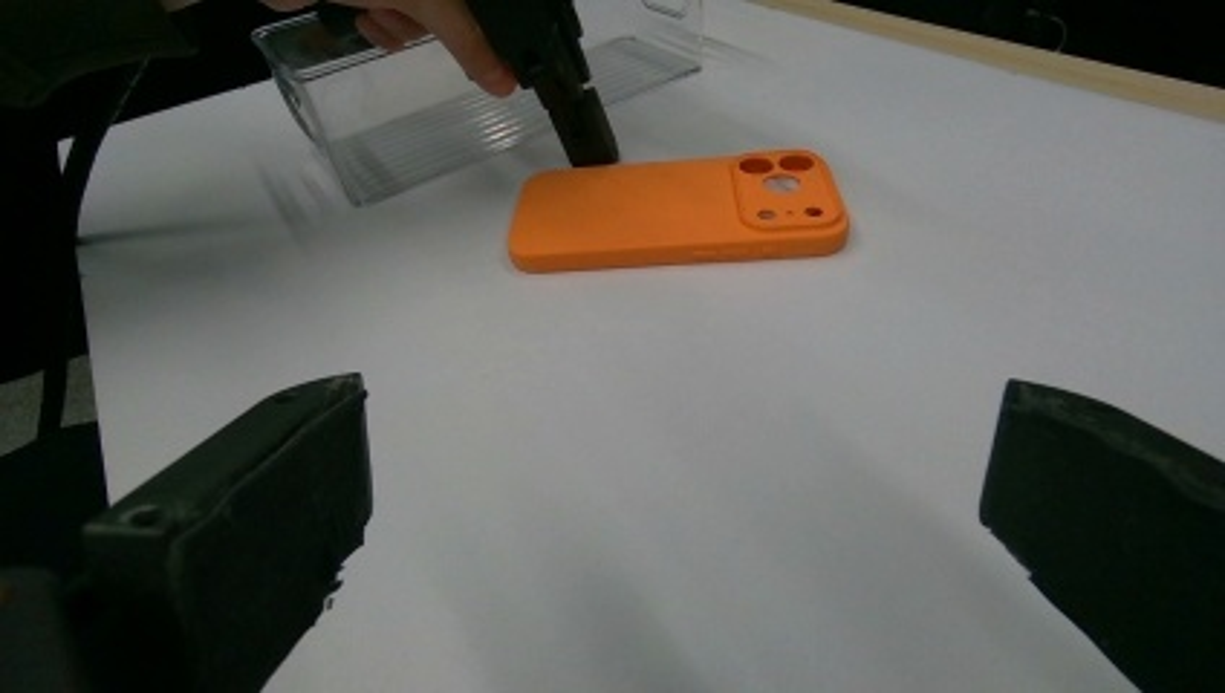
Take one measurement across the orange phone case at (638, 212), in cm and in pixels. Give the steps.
Actual size ≈ 15.0 cm
Edges: (513, 220), (839, 200)
Size in pixels = √((839 - 513)² + (220 - 200)²) = 327 px
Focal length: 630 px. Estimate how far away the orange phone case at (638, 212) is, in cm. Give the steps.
Distance = focal length · actual size / size in pixels = 630 · 15.0 / 327 = 28.9 cm
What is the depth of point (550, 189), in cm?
31.8
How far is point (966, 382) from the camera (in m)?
0.214
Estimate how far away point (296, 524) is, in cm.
7.1
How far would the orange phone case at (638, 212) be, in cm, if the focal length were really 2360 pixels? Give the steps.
Distance = focal length · actual size / size in pixels = 2360 · 15.0 / 327 = 108.3 cm
